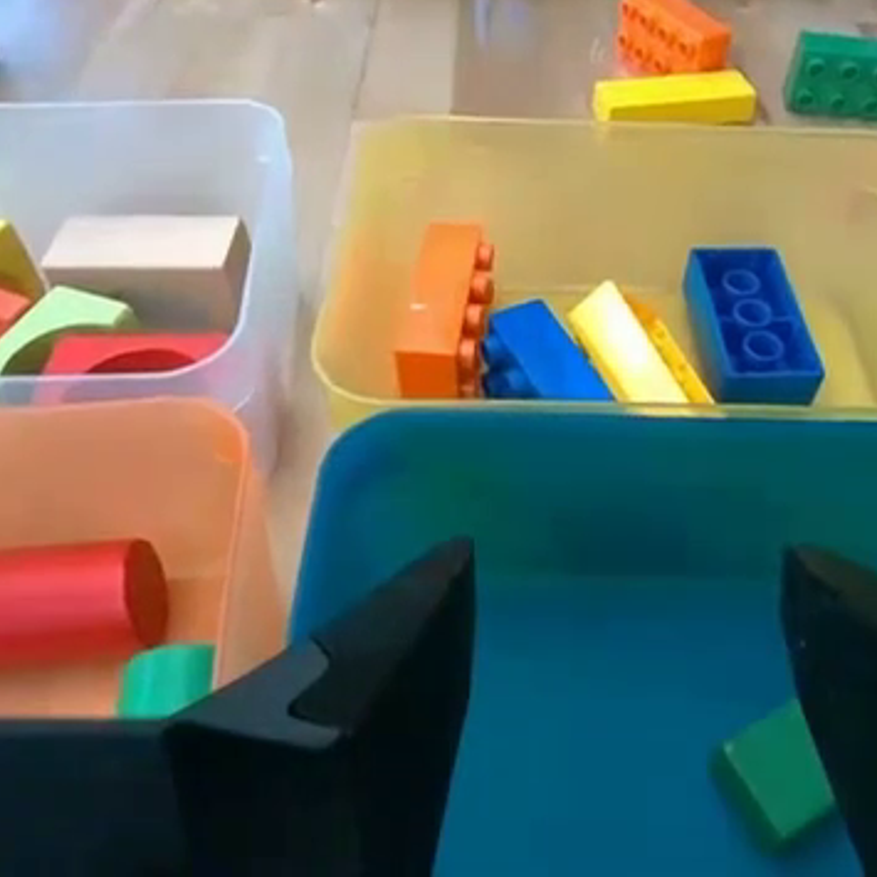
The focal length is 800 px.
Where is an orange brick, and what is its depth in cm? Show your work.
Location: (443, 312)
Endpoints: (405, 307), (488, 316)
Apparent span = sqrt((488 - 405)**2 + (316 - 307)**2) = 83 px
Physical span ~ 2.7 cm
Depth = focal length * physical span / apparent span = 800 * 2.7 / 83 = 26.0 cm
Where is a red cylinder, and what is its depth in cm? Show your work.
Location: (13, 601)
Endpoints: (11, 548), (22, 669)
Apparent span = sqrt((22 - 11)**2 + (669 - 548)**2) = 121 px
Physical span ~ 3.0 cm
Depth = focal length * physical span / apparent span = 800 * 3.0 / 121 = 19.8 cm
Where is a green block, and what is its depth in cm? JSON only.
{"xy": [776, 776], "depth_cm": 18.9}
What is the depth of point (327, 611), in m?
0.161
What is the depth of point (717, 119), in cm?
38.3
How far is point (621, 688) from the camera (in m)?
0.212
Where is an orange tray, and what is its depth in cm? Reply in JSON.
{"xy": [245, 485], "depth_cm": 17.0}
